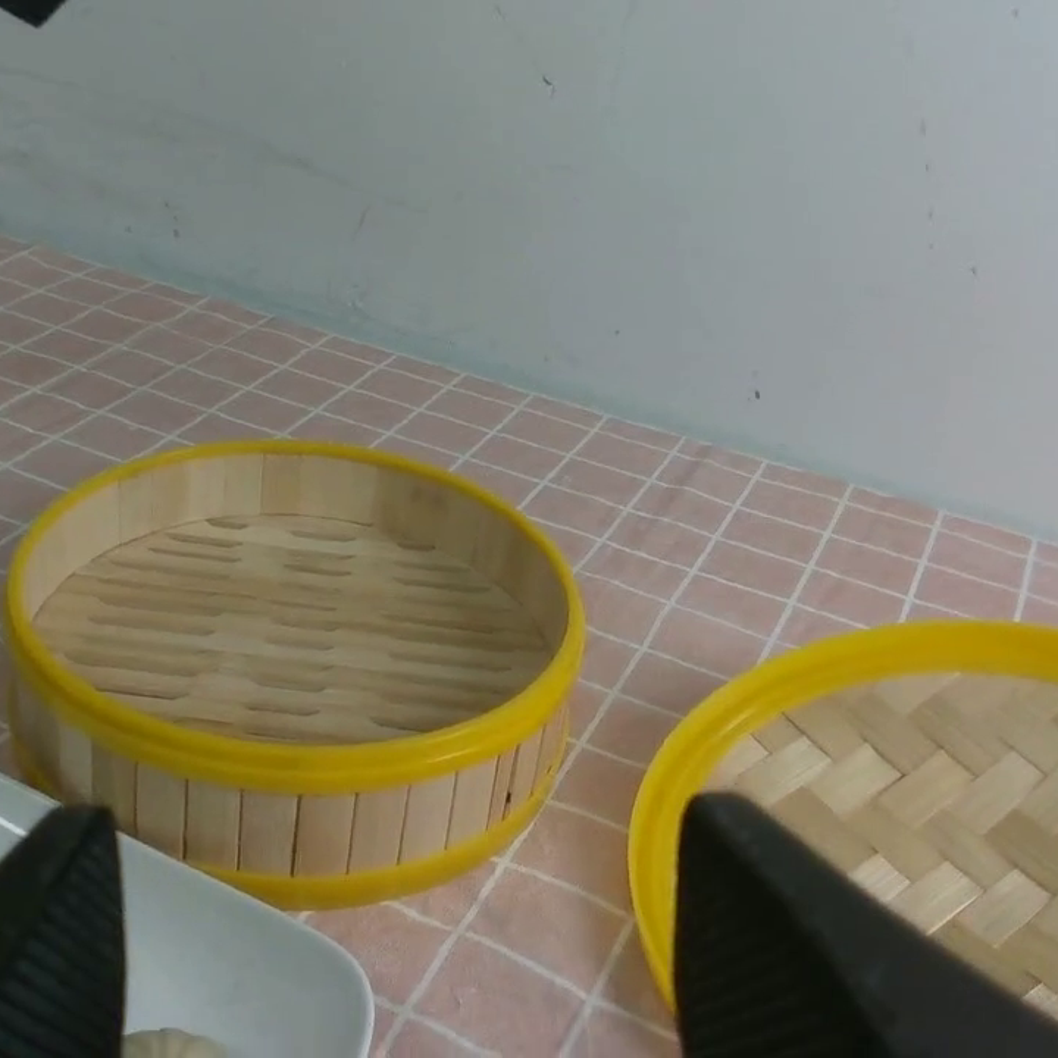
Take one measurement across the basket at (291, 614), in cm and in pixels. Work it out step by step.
Physical span ≈ 20.9 cm
Edge pixels: (4, 619), (566, 722)
Span in pixels = √((566 - 4)² + (722 - 619)²) = 571 px
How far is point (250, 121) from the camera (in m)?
0.855
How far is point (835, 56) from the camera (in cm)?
65.6
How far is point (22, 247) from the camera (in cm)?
100.6
